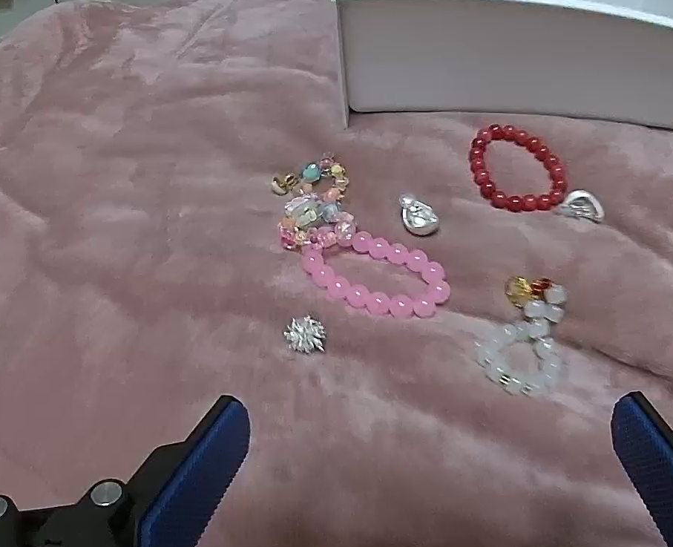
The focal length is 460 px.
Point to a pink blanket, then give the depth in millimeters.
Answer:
(49, 222), 298 millimeters

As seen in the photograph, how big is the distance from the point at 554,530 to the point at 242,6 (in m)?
0.580

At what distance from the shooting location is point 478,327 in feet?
0.712

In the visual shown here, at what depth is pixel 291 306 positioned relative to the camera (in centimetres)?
23.8

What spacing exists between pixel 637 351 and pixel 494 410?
83mm

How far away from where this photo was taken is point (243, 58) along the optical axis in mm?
389

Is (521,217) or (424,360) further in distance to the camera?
(521,217)

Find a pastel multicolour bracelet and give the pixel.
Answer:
[314,200]

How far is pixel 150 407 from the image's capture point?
0.209 m

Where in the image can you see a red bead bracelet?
(516, 168)

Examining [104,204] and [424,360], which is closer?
[424,360]

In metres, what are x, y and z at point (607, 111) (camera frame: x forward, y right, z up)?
(0.280, 0.197, 0.123)

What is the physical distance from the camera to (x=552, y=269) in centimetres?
22.7

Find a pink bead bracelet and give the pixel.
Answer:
(376,272)

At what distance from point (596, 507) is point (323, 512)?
0.116 m

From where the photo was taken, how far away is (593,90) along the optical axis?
0.266 m

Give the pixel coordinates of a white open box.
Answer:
(524, 57)

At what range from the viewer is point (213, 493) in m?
0.093

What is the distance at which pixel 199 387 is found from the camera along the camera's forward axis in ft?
0.702

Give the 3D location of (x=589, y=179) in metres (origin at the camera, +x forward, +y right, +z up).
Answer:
(0.255, 0.160, 0.061)

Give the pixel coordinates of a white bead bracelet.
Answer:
(521, 346)

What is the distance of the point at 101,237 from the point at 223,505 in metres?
0.196

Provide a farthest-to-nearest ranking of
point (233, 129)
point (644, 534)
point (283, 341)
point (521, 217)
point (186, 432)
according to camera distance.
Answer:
point (233, 129), point (521, 217), point (283, 341), point (186, 432), point (644, 534)
